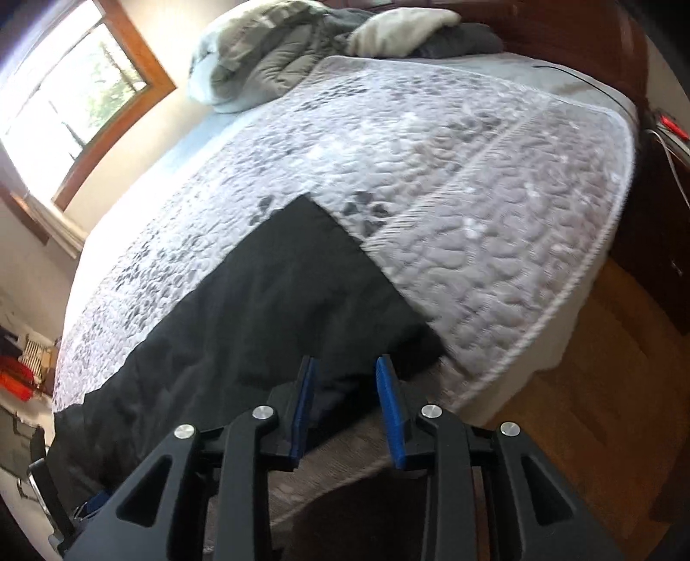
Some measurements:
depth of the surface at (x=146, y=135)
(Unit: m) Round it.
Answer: 1.10 m
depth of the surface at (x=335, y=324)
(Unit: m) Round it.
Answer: 0.15 m
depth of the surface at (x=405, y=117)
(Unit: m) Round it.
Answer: 0.26 m
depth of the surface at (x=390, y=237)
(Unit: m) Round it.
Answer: 0.19 m
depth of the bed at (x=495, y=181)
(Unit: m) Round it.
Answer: 0.18 m
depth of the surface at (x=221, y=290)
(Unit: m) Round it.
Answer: 0.20 m
